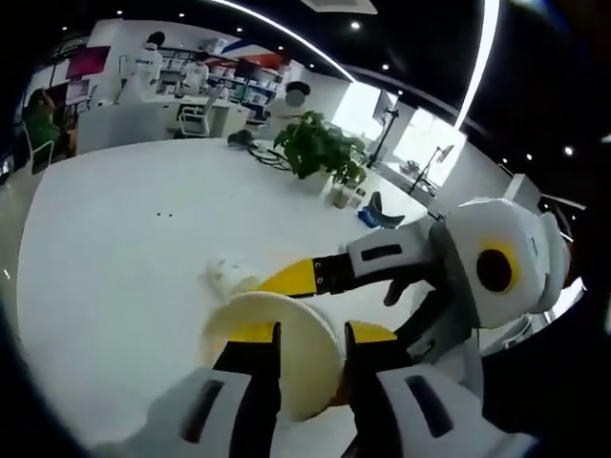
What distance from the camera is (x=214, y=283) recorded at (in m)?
0.295

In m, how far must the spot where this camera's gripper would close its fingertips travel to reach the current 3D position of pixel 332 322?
0.289

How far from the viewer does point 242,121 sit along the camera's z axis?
2848 mm

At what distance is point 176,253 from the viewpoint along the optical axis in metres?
0.342

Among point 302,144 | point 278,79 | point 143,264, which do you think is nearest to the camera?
point 143,264

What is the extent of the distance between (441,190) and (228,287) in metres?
5.727

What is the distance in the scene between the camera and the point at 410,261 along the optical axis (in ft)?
0.375

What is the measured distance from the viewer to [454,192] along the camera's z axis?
171.68 inches

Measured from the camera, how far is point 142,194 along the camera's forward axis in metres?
0.412

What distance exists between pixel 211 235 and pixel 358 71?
5955 millimetres

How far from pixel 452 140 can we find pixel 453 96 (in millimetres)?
1376

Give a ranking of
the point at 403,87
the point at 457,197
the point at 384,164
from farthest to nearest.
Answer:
1. the point at 457,197
2. the point at 403,87
3. the point at 384,164

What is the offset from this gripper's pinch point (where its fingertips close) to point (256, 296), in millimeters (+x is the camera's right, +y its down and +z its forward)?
(-25, -15, -27)

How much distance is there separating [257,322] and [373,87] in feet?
21.118

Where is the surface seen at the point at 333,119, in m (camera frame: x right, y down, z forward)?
(0.690, -3.274, 5.463)

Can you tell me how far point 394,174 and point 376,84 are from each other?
352.2cm

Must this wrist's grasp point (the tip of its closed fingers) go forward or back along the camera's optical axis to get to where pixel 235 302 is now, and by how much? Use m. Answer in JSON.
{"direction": "back", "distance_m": 0.026}

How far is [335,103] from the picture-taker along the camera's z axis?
527.8 cm

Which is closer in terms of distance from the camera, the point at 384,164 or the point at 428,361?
the point at 428,361

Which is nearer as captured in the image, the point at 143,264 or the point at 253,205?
the point at 143,264

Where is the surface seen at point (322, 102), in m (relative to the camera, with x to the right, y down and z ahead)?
(0.355, -3.924, 5.442)

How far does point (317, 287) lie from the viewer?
0.372 feet

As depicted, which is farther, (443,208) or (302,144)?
(443,208)

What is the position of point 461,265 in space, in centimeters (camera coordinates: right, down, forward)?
(8.3, 2.1, 8.7)

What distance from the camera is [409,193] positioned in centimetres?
286.6

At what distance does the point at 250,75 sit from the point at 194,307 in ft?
14.395

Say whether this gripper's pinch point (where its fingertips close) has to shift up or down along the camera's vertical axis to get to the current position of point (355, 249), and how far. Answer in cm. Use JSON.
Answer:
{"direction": "up", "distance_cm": 3.7}
